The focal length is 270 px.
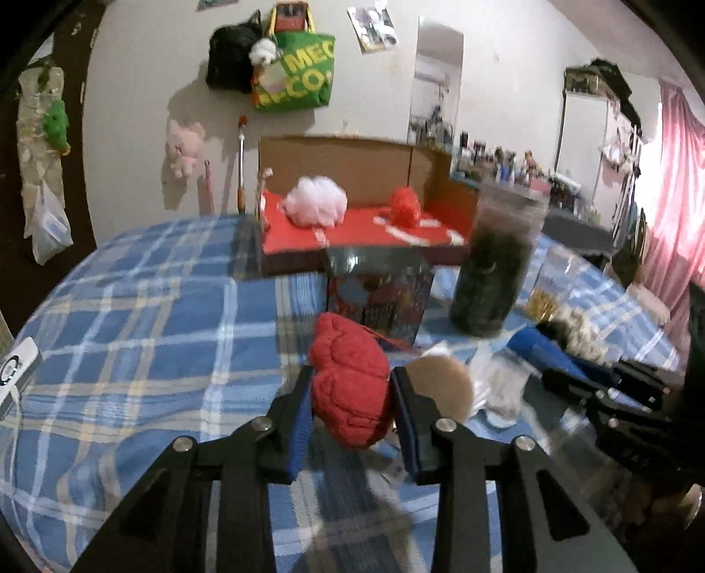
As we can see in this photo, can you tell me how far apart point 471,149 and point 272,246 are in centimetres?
135.9

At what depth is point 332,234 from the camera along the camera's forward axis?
365mm

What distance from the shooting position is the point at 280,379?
0.521 feet

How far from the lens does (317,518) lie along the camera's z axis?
94 mm

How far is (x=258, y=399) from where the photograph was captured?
14.2 centimetres

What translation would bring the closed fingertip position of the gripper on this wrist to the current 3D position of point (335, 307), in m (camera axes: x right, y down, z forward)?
(-0.010, -0.034, 0.029)

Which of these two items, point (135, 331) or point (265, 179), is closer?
point (135, 331)

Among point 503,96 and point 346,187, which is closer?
point 346,187

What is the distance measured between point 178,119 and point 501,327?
142.1cm

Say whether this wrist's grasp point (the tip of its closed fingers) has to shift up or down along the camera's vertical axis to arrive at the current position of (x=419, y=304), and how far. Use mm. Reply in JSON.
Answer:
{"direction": "up", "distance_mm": 36}

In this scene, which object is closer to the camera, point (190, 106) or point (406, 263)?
point (406, 263)

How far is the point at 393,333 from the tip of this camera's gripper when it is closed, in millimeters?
63

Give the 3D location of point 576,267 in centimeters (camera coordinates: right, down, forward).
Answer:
(22.4, -3.8, 20.0)

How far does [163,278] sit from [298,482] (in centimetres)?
25.8

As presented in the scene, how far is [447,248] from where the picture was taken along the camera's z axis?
0.28 metres

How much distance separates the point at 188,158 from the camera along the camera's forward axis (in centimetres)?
88.4

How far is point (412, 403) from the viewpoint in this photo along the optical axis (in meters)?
0.09

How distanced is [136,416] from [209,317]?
4.08 inches

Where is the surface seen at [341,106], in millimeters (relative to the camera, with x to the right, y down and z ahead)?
(-54, -941, 1022)

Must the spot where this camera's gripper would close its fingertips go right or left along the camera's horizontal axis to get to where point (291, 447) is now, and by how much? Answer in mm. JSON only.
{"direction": "left", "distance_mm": 18}

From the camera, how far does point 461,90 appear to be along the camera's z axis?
105.7 cm

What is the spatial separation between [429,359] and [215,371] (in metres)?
0.13

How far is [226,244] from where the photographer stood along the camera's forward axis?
32.7 cm

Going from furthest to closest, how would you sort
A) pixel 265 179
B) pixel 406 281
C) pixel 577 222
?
1. pixel 577 222
2. pixel 265 179
3. pixel 406 281

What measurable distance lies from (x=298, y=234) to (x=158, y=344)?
0.24 meters

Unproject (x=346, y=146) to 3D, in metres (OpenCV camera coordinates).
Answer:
(-0.012, -0.281, 0.418)

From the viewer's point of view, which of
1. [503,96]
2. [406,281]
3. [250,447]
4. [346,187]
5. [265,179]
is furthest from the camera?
[503,96]
